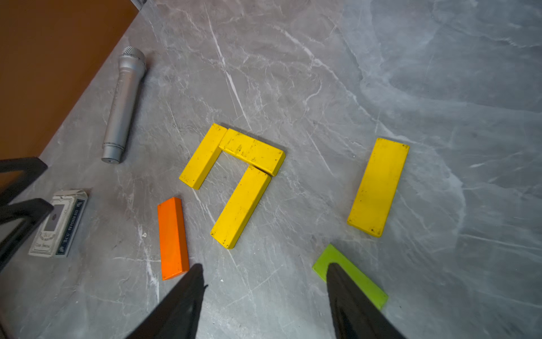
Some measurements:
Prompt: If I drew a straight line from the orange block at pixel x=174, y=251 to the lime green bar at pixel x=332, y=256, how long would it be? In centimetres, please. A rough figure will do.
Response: approx 18 centimetres

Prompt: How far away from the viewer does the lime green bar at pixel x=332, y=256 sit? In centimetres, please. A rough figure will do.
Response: Approximately 18 centimetres.

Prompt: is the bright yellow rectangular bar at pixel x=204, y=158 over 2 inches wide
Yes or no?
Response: No.

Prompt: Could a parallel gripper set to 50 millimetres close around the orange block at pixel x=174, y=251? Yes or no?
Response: Yes.

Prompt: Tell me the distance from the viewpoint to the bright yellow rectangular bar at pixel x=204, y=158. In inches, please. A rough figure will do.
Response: I'd say 10 inches.

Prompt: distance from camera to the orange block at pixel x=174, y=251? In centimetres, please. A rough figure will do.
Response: Approximately 23 centimetres.

